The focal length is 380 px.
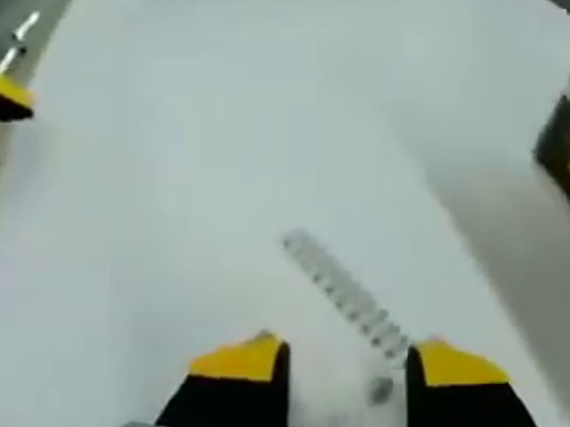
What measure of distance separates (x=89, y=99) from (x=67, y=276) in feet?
0.55

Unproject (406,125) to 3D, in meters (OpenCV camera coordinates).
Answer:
(0.090, -0.066, 0.269)

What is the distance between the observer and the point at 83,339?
6.82 inches

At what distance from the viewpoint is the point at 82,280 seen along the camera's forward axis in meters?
0.19

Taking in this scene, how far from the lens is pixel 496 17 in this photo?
0.42 metres

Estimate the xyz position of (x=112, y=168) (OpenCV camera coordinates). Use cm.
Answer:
(-11.9, -2.7, 24.2)

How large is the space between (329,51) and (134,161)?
206mm

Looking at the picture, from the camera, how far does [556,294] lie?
181mm

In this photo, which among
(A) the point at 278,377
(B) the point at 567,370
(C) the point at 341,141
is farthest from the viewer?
(C) the point at 341,141

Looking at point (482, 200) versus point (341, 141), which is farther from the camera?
point (341, 141)

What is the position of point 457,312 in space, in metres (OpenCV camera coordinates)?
(0.087, 0.054, 0.181)

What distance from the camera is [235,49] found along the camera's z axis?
335 mm

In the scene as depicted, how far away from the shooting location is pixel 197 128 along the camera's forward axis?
0.871 ft

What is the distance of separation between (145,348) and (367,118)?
21.7cm

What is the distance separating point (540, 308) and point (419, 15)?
377 millimetres

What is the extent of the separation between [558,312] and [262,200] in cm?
18.8

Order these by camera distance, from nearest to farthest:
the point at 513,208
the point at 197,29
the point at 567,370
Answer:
the point at 567,370, the point at 513,208, the point at 197,29

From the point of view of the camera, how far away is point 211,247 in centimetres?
20.8

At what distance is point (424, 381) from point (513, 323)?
0.13 meters

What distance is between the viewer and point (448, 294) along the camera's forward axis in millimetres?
188

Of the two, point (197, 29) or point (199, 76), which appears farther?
point (197, 29)

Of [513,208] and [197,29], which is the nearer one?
[513,208]

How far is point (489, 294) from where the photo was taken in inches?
7.33
